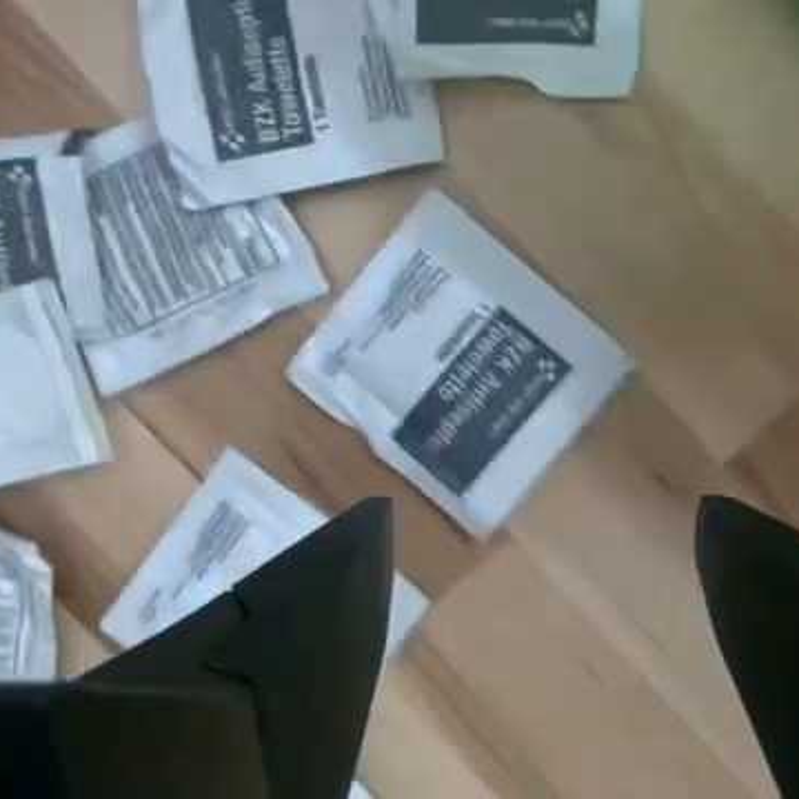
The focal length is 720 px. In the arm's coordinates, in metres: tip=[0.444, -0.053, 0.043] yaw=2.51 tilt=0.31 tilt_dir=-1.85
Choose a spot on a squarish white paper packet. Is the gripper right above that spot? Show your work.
Squarish white paper packet: pixel (462, 382)
Spot straight below the gripper: (560, 472)
Offset right in the image: about -0.021 m
Offset up in the image: about 0.019 m
Image right, in the arm's axes = (cos(yaw), sin(yaw)) = (cos(2.51), sin(2.51)) = (-0.807, 0.590)
Image up, in the arm's axes = (-sin(yaw), cos(yaw)) = (-0.590, -0.807)
Move = offset right * image right + offset up * image up = -0.021 * (-0.807, 0.590) + 0.019 * (-0.590, -0.807) = (0.006, -0.028) m
New position = tip + move = (0.444, -0.053) + (0.006, -0.028) = (0.450, -0.081) m
Distance to move = sqrt(0.006^2 + (-0.028)^2) = 0.029 m
Lined up (within 0.02 m)? 0.029 >= 0.02, so no
